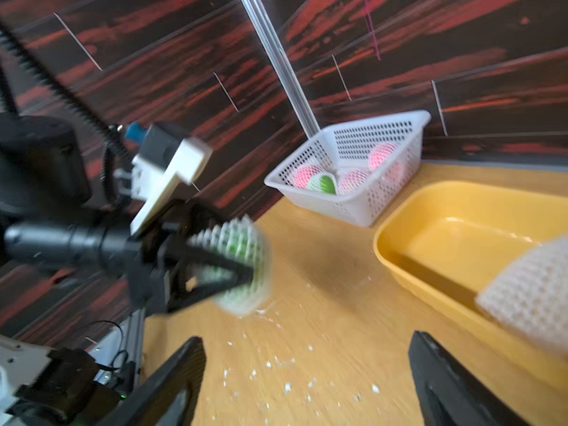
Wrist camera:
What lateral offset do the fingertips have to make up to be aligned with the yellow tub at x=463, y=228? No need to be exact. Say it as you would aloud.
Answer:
Two hundred thirty-four millimetres right
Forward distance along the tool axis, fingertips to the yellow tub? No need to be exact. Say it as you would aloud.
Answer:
Two hundred forty-three millimetres
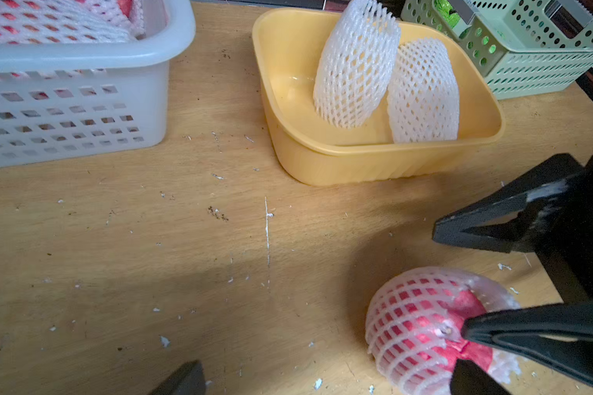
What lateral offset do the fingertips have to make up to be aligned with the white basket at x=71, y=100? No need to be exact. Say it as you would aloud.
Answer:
One hundred forty-two millimetres left
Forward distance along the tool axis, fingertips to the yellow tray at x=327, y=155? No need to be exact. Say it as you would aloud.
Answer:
One hundred thirty-six millimetres
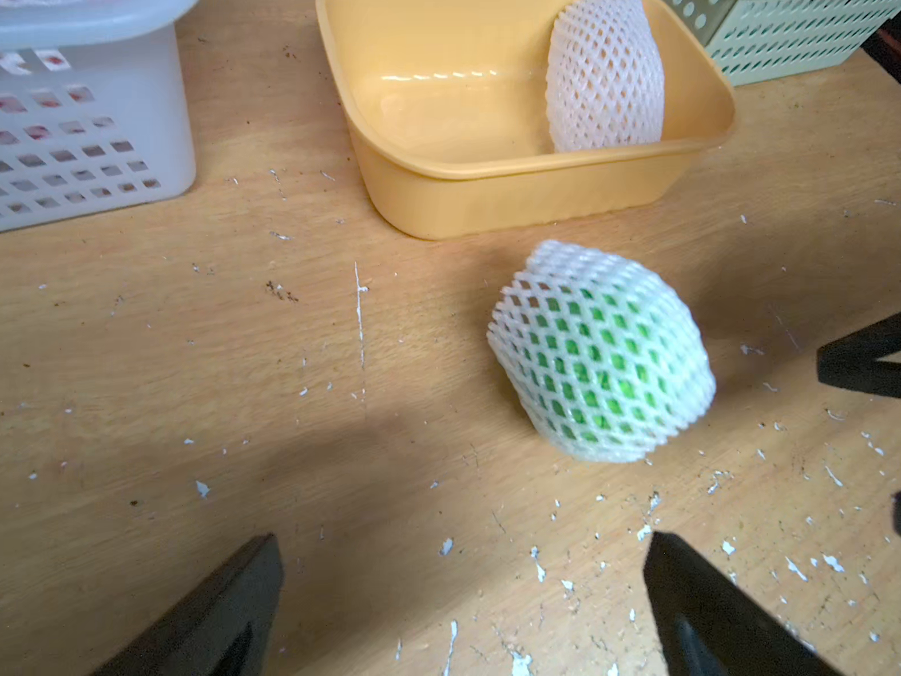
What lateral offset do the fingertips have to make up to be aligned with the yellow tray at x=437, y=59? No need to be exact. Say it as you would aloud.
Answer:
Thirteen millimetres left
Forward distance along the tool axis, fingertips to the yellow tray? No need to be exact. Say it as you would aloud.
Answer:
Two hundred sixty-two millimetres
